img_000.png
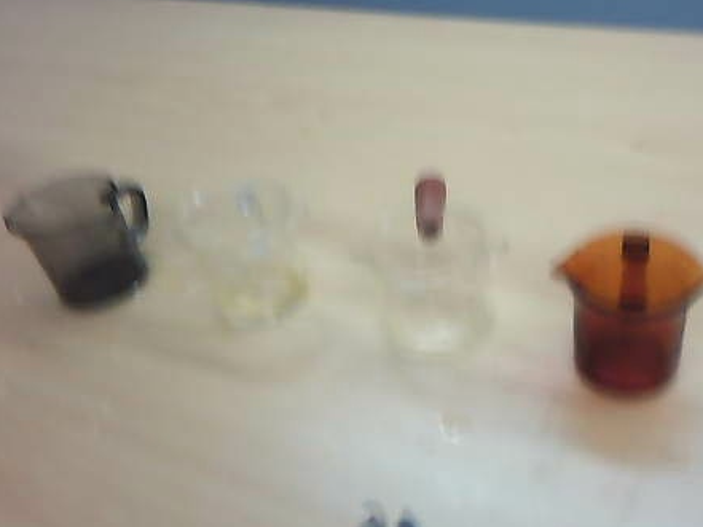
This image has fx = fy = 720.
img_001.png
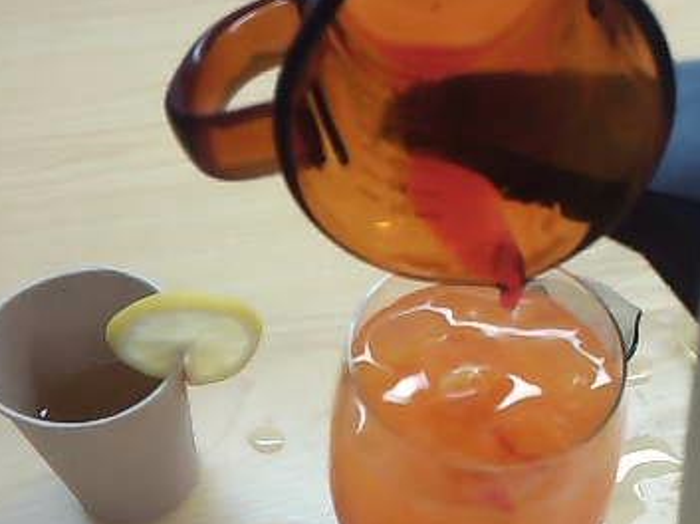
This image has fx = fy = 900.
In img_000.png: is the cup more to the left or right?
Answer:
left
